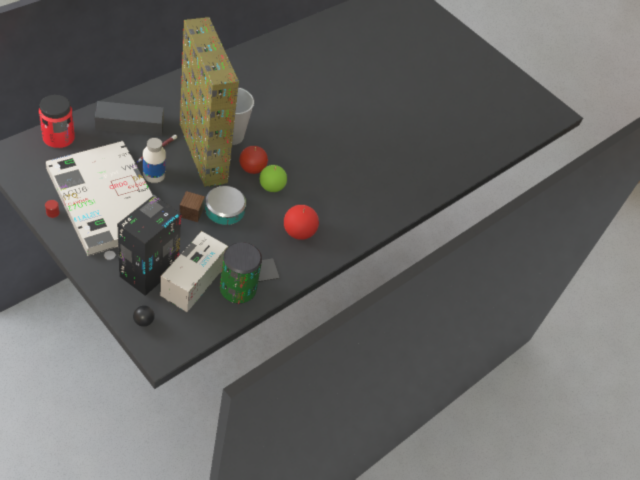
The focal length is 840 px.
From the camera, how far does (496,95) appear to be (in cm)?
217.7

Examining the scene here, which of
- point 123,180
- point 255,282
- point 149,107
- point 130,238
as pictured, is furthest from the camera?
point 149,107

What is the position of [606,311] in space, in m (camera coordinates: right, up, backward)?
(0.989, -0.247, -2.890)

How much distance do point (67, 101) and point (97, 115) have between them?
0.087 meters

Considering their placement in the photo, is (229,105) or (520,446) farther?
(520,446)

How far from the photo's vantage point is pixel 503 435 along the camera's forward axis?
2531mm

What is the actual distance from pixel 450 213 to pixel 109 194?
160.1 centimetres

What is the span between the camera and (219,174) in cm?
180.8

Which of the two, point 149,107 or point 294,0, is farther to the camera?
point 294,0

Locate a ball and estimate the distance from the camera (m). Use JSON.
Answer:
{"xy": [143, 316], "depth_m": 1.561}

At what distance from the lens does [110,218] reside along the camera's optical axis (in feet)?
5.583

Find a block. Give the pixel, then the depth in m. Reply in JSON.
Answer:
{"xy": [129, 118], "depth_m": 1.857}

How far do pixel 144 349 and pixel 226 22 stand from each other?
1085 millimetres

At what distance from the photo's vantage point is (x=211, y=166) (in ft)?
5.832

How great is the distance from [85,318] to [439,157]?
3.996 ft

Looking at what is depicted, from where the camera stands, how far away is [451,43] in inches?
89.80

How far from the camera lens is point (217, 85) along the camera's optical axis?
5.247 ft

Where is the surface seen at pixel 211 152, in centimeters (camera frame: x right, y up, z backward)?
(-22.6, 18.2, -174.3)

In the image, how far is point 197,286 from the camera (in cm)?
160.2
